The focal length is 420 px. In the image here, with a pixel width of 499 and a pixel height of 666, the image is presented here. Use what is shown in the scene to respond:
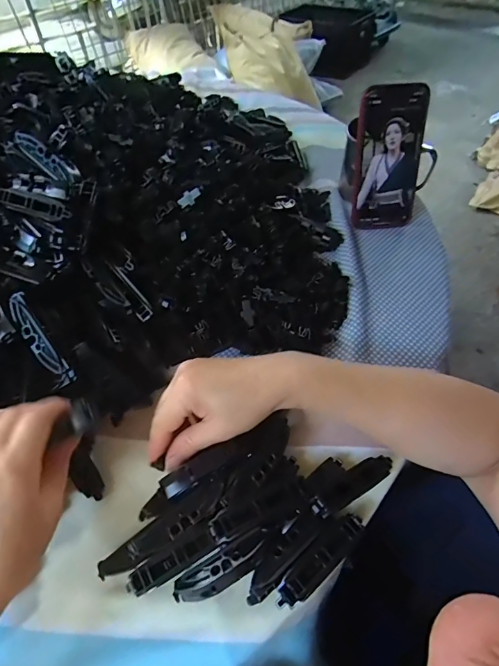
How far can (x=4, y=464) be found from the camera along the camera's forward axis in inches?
9.19

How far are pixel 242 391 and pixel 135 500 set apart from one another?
125mm

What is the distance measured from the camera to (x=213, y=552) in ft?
0.96

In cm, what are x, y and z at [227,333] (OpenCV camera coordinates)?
(-2.2, 0.0, 41.7)

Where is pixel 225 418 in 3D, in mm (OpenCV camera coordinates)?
(-17, 62, 301)

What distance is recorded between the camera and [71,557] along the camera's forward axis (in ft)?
1.00

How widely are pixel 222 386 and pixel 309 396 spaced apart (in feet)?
0.23

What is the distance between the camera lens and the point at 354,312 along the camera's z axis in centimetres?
44.3

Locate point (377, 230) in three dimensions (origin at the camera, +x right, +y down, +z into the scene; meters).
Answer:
(0.167, -0.134, 0.543)

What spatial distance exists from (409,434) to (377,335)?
128 mm

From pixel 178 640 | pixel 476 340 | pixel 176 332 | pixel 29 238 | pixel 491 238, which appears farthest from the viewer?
pixel 491 238

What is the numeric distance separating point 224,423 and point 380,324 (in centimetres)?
22.0

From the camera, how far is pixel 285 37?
2.31m

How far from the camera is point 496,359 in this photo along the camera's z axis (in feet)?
4.55

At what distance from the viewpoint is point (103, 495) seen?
0.33 m

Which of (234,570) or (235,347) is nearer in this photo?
(234,570)

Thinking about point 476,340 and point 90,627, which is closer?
point 90,627

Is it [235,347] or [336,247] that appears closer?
[235,347]

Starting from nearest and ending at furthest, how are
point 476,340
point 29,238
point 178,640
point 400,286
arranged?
point 178,640
point 29,238
point 400,286
point 476,340

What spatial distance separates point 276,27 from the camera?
235.6 cm

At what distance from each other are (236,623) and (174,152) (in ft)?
1.46

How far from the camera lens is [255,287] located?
1.388 ft

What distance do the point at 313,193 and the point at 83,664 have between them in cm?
54.6
